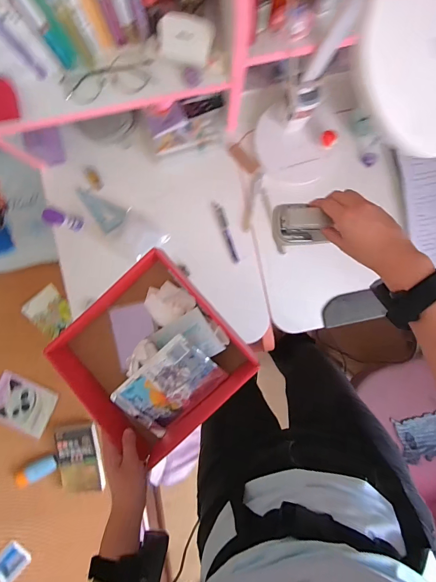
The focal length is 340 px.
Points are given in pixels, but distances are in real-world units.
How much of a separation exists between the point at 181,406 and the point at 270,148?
50.8 cm

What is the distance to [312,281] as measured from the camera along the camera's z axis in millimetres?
712

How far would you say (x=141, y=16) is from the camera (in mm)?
446

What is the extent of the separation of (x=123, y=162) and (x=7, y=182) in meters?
0.310

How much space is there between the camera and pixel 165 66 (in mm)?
492

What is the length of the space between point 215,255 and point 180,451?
2.574 feet

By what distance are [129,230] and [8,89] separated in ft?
0.943

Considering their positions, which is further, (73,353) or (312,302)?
(312,302)

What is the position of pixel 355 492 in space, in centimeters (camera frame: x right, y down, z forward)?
(16.6, 24.1, 42.2)

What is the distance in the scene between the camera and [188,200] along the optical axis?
0.683 m

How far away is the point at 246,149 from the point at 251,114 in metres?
0.067

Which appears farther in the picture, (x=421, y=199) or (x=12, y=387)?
(x=12, y=387)

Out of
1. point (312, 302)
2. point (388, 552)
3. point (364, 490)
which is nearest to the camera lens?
point (388, 552)

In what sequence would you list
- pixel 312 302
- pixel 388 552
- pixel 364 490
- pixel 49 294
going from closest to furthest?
pixel 388 552 < pixel 364 490 < pixel 312 302 < pixel 49 294

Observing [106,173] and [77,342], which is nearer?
[77,342]

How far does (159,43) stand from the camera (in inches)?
18.38

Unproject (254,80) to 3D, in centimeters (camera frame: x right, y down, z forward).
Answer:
(7.8, -45.0, 69.9)

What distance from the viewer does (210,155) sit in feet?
2.212

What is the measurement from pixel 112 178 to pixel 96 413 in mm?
446

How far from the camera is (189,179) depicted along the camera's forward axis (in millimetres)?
676

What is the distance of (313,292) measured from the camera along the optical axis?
28.17 inches

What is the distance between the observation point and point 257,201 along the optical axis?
69.2 cm

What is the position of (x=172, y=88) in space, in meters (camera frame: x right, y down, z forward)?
(-0.071, -0.315, 0.511)
